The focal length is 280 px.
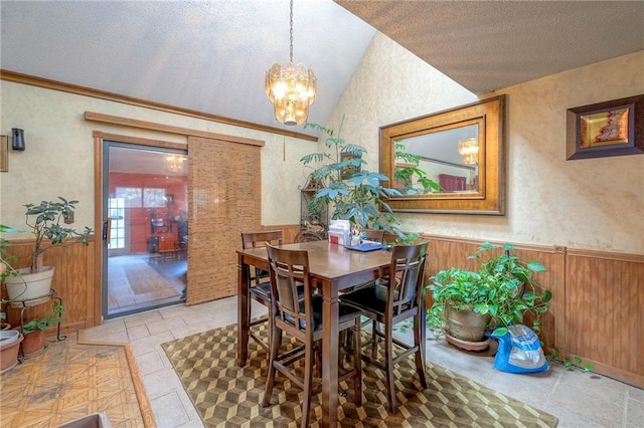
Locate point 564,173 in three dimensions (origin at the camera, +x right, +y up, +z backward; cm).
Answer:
(200, 34, -230)

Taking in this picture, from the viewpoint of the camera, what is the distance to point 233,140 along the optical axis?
12.7 feet

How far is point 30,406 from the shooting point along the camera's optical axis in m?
1.79

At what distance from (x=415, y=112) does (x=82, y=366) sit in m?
4.04

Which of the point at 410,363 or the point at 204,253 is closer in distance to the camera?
the point at 410,363

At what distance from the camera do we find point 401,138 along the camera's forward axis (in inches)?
136

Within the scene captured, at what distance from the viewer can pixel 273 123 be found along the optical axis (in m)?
4.21

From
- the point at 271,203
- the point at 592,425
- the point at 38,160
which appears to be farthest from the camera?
the point at 271,203

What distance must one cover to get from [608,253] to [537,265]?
1.48 feet

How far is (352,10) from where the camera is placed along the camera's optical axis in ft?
5.12

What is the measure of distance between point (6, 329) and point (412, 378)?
336 centimetres

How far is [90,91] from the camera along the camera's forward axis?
2910 millimetres

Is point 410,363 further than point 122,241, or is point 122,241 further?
point 122,241

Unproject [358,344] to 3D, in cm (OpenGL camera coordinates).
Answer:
(23, -83, -176)

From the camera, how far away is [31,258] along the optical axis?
8.57ft

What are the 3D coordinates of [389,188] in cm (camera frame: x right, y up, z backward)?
(86, 32, -351)

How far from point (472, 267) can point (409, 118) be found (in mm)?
1857

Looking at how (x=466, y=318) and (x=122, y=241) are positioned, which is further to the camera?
(x=122, y=241)

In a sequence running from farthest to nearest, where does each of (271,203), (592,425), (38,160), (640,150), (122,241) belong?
1. (271,203)
2. (122,241)
3. (38,160)
4. (640,150)
5. (592,425)

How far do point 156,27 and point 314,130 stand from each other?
2493 millimetres

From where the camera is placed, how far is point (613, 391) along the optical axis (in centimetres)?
193

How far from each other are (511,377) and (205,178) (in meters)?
3.75

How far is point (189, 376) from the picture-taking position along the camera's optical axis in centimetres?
208
